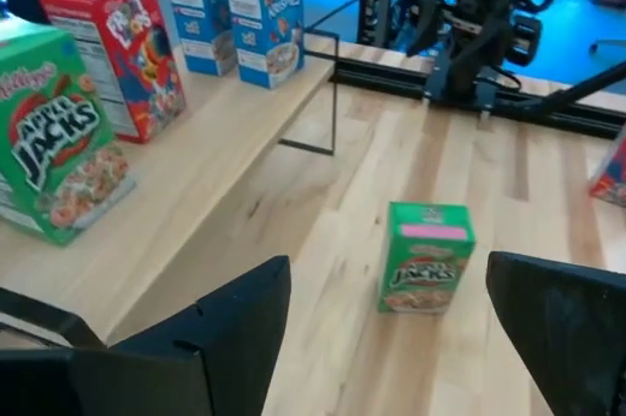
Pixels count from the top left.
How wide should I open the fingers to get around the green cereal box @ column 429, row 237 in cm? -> 7.1 centimetres
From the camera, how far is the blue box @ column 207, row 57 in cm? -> 42.5 centimetres
